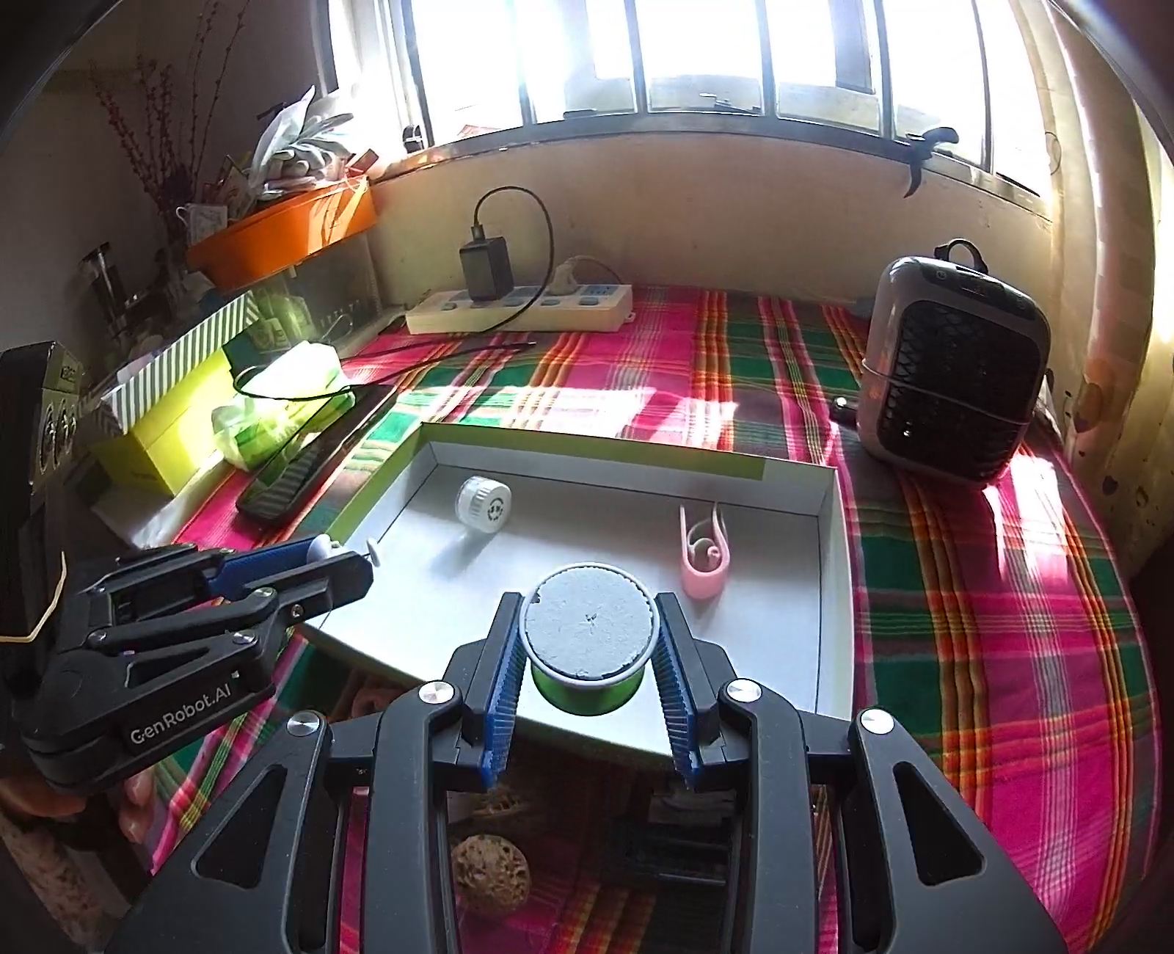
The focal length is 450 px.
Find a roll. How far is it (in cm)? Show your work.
Location: (483, 503)
Endpoints: (457, 497), (510, 513)
Size in pixels = √((510 - 457)² + (513 - 497)²) = 55 px
True size ≈ 3.0 cm
Distance = focal length × true size / size in pixels = 450 × 3.0 / 55 = 24.5 cm
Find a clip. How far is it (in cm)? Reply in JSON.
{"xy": [705, 558], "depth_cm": 19.9}
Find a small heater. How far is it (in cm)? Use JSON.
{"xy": [951, 375], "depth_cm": 17.9}
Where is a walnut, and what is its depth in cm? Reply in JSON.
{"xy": [490, 874], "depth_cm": 10.0}
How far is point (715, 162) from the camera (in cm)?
37.4
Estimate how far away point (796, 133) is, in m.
0.321
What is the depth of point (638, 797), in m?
0.138
